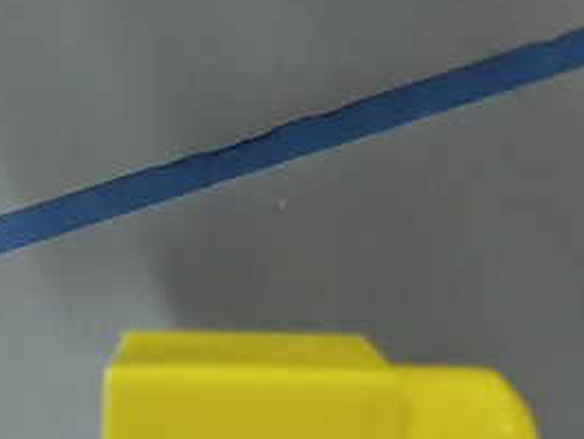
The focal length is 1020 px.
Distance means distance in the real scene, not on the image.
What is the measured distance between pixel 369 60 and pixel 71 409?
0.128 meters

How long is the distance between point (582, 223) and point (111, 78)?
0.449ft

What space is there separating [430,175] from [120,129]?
87mm

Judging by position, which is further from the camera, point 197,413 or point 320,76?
point 320,76

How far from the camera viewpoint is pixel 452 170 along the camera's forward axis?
28.6cm

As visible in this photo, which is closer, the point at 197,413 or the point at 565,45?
the point at 197,413

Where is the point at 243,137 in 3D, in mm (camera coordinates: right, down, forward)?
(-14, -23, 284)

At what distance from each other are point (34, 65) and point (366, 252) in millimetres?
107

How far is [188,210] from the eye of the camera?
28.4 centimetres

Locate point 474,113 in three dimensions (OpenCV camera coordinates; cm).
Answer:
(5.1, -2.9, 28.6)

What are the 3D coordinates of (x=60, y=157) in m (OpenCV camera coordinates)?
(-0.065, -0.017, 0.283)

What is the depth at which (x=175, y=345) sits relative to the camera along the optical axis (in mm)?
147

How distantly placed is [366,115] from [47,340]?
0.358ft

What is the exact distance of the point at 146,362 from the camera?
133 millimetres

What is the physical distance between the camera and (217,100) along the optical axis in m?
0.284

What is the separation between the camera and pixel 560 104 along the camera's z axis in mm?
286

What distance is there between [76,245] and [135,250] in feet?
0.055

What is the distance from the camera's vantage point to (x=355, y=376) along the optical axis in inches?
5.11

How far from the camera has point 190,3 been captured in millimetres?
283

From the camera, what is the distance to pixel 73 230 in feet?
0.930
